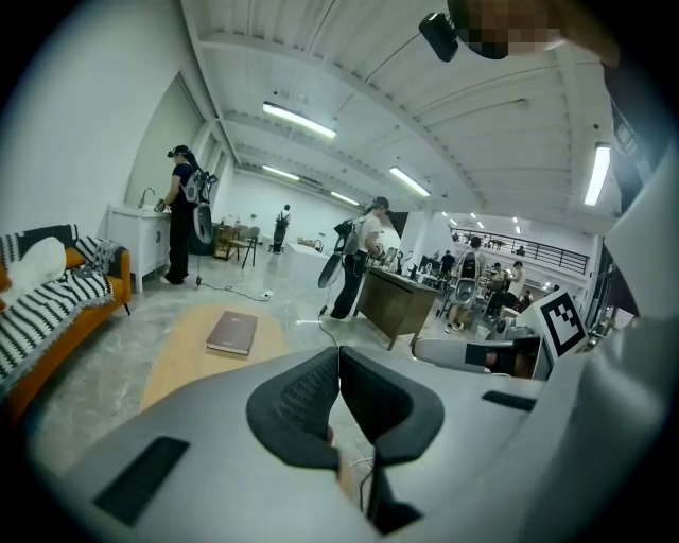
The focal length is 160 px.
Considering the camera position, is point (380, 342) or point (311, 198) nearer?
point (380, 342)

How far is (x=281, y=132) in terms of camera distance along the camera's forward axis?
2658mm

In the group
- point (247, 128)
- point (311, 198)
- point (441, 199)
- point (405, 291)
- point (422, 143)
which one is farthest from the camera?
point (311, 198)

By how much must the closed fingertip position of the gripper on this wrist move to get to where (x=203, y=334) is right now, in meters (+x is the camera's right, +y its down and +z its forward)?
(-0.550, 0.217, 0.400)

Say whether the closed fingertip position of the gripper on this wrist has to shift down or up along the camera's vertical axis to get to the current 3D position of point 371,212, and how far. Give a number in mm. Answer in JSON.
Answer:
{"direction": "up", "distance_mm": 687}

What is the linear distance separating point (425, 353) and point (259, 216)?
5.779 metres

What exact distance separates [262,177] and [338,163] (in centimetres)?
259.9

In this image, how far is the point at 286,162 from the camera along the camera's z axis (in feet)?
14.333

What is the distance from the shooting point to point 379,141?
246.8 centimetres

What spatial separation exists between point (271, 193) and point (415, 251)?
5050 millimetres

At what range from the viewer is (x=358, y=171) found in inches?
142.11

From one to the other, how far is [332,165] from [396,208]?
8.201ft

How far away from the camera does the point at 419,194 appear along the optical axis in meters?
4.228

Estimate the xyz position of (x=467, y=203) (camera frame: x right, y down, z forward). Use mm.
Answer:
(3441, -1725, 3408)

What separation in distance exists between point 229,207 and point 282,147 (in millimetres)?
2631

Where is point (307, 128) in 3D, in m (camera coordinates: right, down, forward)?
(-0.600, -2.763, 2.567)

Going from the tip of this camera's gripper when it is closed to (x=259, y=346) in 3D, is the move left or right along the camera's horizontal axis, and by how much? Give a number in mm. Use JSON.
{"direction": "left", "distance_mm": 329}

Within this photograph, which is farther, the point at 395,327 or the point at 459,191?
the point at 459,191

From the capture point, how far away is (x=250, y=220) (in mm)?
4876

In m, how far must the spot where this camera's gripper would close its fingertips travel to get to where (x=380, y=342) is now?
1.859

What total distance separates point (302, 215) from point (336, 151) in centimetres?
251.6

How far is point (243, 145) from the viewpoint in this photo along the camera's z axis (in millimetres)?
3631

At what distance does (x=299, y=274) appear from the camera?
308.8 centimetres

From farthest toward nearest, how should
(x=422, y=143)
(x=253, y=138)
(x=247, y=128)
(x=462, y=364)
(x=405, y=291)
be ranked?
1. (x=253, y=138)
2. (x=247, y=128)
3. (x=422, y=143)
4. (x=405, y=291)
5. (x=462, y=364)

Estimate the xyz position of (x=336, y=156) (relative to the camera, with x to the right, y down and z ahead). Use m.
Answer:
(-0.014, -2.579, 3.273)

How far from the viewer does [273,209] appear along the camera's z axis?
4990 millimetres

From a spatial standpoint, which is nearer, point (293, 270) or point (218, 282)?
point (218, 282)
